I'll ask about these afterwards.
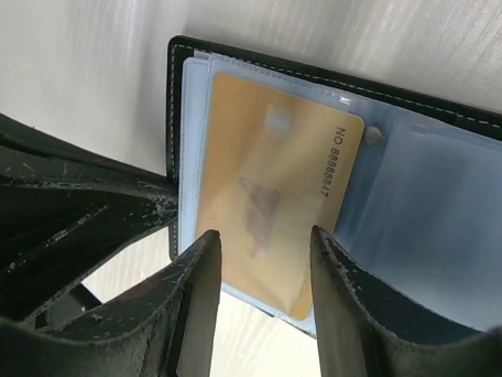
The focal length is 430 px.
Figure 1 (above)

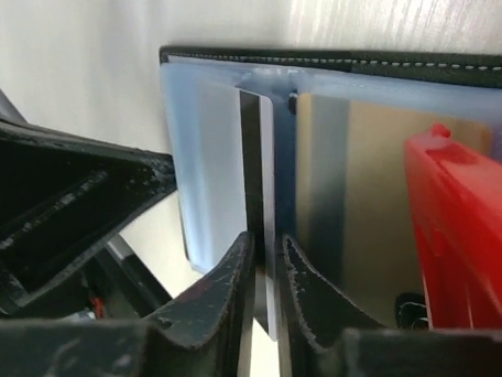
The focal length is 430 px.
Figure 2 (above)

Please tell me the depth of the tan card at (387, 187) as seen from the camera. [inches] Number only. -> 4.1
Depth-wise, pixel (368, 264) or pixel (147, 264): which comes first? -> pixel (368, 264)
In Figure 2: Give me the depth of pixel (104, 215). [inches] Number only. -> 7.0
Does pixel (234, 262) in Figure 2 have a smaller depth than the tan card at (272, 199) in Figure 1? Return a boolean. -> True
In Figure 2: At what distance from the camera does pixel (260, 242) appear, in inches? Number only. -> 5.5
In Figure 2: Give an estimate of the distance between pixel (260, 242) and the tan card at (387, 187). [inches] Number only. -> 2.0
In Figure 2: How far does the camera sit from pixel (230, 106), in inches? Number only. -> 5.5
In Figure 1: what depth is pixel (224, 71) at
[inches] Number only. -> 5.8
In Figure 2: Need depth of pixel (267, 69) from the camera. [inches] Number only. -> 5.1
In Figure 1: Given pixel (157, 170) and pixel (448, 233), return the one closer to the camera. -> pixel (448, 233)
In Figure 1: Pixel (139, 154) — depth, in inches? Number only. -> 8.0
